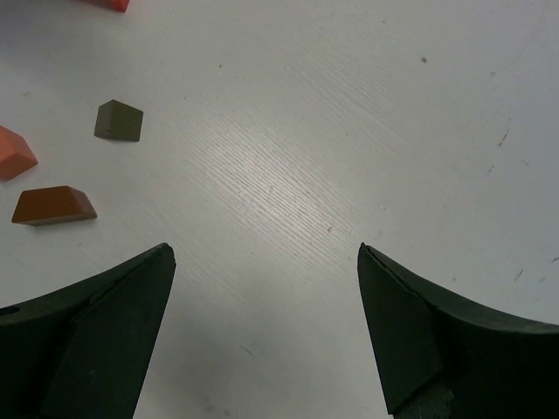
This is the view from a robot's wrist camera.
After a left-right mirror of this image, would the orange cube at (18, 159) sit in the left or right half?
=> Right.
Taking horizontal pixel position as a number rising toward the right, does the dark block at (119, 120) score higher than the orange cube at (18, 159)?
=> Yes.
